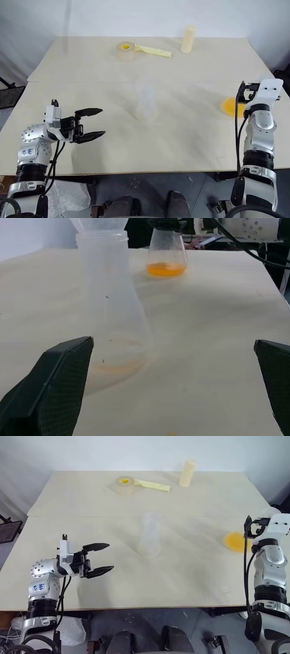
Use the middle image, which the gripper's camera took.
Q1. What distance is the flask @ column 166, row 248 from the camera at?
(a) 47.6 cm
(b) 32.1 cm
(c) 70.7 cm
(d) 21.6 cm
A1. a

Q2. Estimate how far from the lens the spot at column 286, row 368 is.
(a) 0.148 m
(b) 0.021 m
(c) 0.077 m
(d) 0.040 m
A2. c

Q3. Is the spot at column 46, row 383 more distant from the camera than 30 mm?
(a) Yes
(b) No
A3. a

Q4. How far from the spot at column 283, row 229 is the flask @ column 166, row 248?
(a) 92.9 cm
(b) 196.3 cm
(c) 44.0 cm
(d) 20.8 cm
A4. d

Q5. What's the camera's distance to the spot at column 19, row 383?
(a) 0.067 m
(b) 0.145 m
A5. a

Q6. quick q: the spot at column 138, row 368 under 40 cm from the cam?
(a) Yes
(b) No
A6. a

